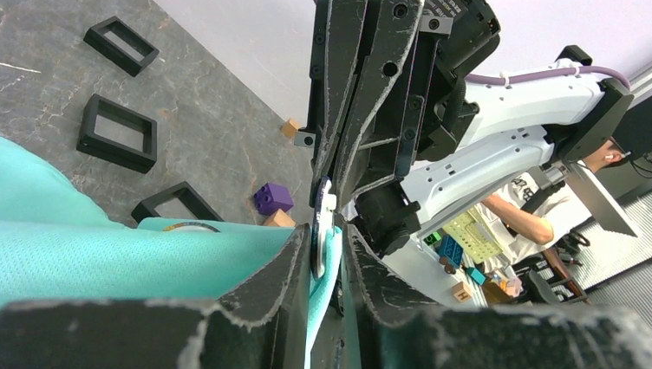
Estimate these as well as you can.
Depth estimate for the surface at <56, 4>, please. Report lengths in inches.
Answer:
Depth: 18.2 inches.
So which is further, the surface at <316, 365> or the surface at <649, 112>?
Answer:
the surface at <649, 112>
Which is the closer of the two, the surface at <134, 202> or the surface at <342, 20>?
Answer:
The surface at <342, 20>.
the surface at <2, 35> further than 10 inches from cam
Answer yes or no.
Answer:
Yes.
